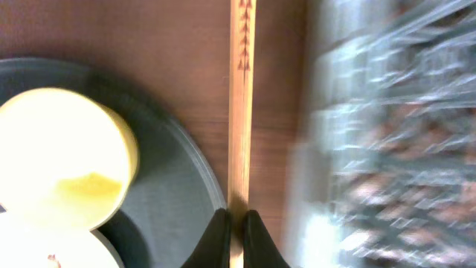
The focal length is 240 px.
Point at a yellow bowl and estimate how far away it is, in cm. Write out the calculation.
Pixel: (70, 155)
Opposite edges: (69, 91), (69, 228)
Size in pixels = 228 - 91 = 137 px
Actual size: about 12.1 cm
Distance = focal length * actual size / size in pixels = 240 * 12.1 / 137 = 21.2 cm
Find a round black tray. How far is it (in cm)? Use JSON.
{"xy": [152, 231], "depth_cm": 25.0}
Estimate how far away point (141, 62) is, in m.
0.239
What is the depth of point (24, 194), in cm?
21.4
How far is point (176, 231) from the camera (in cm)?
24.9
